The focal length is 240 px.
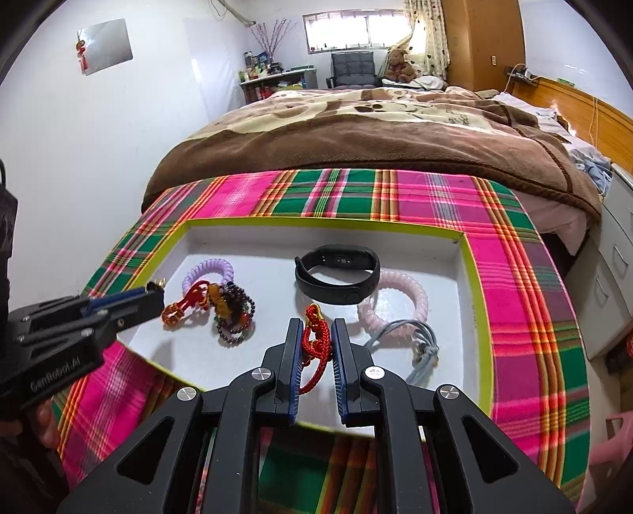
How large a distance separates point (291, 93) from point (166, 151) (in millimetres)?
971

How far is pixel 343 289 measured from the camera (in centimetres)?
15.2

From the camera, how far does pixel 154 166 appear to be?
1.294m

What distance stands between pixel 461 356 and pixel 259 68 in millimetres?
3015

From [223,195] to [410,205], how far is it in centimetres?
26.3

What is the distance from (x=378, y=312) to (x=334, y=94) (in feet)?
4.451

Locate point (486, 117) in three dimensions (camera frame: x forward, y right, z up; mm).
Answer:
(746, 787, 677)

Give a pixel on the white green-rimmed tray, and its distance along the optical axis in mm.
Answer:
(471,277), 147 mm

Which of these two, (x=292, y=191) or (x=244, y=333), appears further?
(x=292, y=191)

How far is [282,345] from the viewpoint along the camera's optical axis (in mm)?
98

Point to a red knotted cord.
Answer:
(317, 340)

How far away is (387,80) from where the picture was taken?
71.59 inches

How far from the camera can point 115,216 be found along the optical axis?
1068 millimetres

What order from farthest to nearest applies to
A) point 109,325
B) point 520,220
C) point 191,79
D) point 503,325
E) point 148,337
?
1. point 191,79
2. point 520,220
3. point 148,337
4. point 503,325
5. point 109,325

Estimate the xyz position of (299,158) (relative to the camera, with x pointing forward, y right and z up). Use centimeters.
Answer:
(61.5, -4.1, 28.9)

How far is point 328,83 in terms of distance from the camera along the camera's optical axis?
197.4cm

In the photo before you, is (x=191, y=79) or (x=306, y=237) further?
(x=191, y=79)

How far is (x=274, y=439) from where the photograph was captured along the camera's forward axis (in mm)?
117

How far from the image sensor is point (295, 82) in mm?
2067
